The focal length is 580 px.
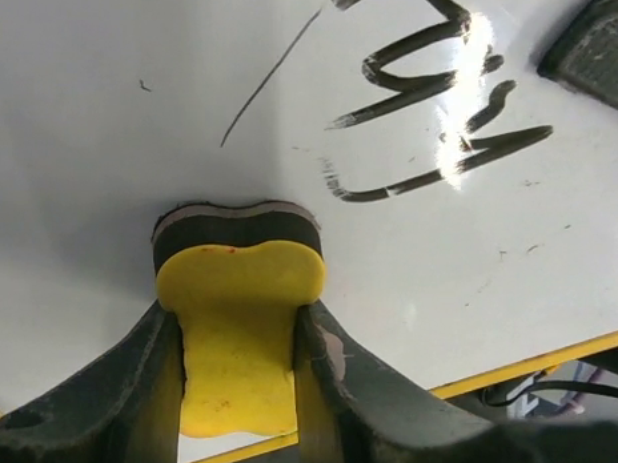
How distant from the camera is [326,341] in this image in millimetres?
109

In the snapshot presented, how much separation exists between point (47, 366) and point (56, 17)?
0.098 metres

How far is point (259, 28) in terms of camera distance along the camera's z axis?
0.357 ft

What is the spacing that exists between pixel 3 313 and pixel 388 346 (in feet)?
0.338

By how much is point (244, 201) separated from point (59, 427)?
0.229 feet

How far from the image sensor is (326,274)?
140 mm

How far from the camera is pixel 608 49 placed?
0.355 ft

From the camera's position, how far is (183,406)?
5.49 inches

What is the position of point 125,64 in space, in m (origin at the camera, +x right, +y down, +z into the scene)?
(-0.037, -0.033, 0.111)

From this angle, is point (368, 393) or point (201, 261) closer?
point (368, 393)

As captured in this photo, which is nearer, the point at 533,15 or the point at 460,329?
the point at 533,15

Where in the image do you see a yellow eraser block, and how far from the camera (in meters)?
(239, 266), 0.120 meters

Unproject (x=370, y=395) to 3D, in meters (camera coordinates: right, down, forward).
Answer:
(0.009, 0.024, 0.085)

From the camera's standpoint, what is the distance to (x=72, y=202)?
127 mm

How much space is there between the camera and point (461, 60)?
4.50 inches

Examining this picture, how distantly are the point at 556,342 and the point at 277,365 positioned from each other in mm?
75

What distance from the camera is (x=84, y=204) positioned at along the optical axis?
12.7cm

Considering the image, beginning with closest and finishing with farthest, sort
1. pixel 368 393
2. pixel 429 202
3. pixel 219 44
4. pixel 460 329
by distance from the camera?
1. pixel 368 393
2. pixel 219 44
3. pixel 429 202
4. pixel 460 329
